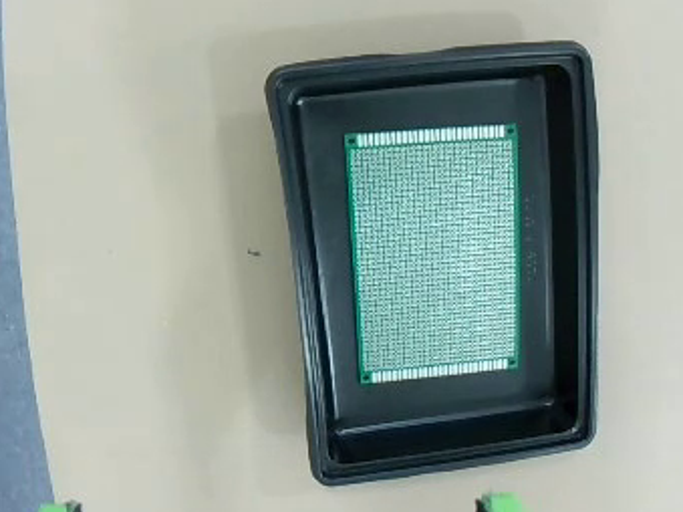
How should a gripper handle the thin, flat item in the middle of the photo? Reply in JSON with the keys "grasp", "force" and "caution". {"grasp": "hold it by two opposite edges", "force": "gentle", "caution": "avoid bending it or scraping its surface"}
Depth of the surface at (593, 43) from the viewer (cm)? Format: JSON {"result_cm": 31.8}
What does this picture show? A green perforated circuit board lies flat inside a black rectangular tray on a beige surface, with green gripper tips just visible at the bottom edge.
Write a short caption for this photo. Green circuit board in a black tray
